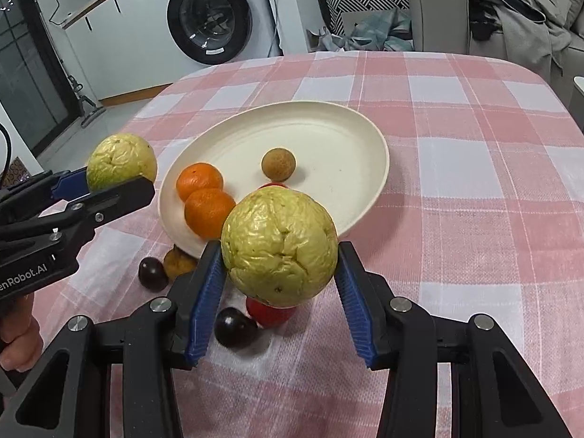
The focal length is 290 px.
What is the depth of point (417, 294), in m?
0.16
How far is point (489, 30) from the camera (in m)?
0.73
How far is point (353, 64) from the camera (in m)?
0.43
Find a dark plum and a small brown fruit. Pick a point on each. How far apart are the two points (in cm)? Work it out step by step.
Dark plum: pixel (235, 327), depth ≈ 15.0 cm
Small brown fruit: pixel (279, 163), depth ≈ 24.6 cm
Difference across the image ≈ 10.2 cm
Depth difference = 24.6 - 15.0 = 9.6 cm
Total distance = √(difference across the image² + depth difference²) = √(10.2² + 9.6²) = 14.0 cm
